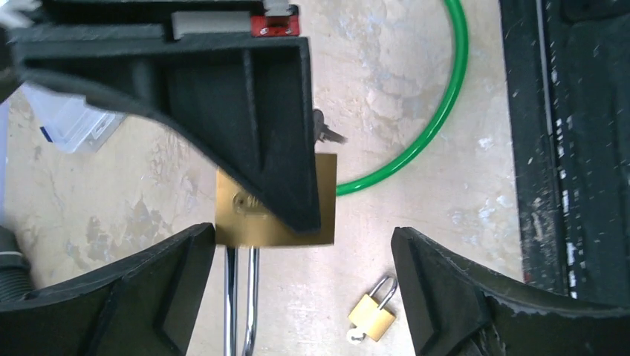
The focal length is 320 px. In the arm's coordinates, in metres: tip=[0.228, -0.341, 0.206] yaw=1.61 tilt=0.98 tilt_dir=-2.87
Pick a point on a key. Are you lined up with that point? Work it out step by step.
Key: at (325, 133)
Spot straight below the gripper: (303, 232)
Gap right in the picture ≈ -0.049 m (as if seen from straight overhead; perspective puts the point's pixel right of the landing spot)
Gap up in the picture ≈ 0.095 m
Picture right, in the arm's axes = (cos(yaw), sin(yaw)) = (cos(1.61), sin(1.61)) = (-0.039, 0.999)
Picture up, in the arm's axes = (-sin(yaw), cos(yaw)) = (-0.999, -0.039)
Move = gap right × picture right + gap up × picture up = -0.049 × (-0.039, 0.999) + 0.095 × (-0.999, -0.039) = (-0.093, -0.053) m
Goal = tip + move = (0.228, -0.341) + (-0.093, -0.053) = (0.135, -0.394) m
Length of the move = √((-0.093)² + (-0.053)²) = 0.107 m
Lined up (within 0.02 m)? 0.107 ≥ 0.02, so no
